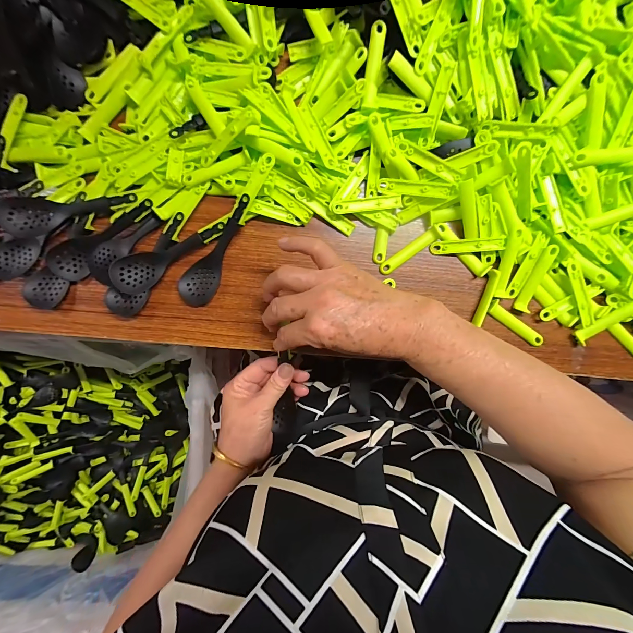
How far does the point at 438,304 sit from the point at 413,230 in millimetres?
118

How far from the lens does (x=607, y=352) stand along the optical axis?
0.35 meters

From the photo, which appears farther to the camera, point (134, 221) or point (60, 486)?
point (60, 486)

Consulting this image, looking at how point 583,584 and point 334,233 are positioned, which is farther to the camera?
point 334,233

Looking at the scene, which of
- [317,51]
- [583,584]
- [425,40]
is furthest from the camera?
[317,51]

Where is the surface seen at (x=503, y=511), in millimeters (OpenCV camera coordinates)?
(113, 118, 184)

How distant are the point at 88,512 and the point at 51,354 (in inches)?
17.42

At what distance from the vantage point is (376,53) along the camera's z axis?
30.3 centimetres

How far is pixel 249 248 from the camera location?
1.143 ft

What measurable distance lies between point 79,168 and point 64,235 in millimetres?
75

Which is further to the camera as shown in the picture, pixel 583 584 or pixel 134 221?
pixel 134 221

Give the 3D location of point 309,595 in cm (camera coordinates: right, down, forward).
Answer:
(-0.3, 14.7, 16.1)

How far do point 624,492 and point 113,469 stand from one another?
0.94m

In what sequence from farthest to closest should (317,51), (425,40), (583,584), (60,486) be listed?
(60,486) > (317,51) > (425,40) > (583,584)

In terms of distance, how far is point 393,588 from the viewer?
158mm

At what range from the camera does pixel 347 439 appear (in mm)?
295

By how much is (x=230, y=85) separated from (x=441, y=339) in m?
0.33

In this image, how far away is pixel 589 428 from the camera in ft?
0.78

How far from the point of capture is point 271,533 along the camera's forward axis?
0.19 m

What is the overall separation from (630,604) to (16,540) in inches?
44.29

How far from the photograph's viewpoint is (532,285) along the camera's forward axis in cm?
34.2

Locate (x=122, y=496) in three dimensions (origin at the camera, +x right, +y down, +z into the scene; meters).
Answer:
(-0.480, 0.445, 0.754)

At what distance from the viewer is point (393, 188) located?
0.33m
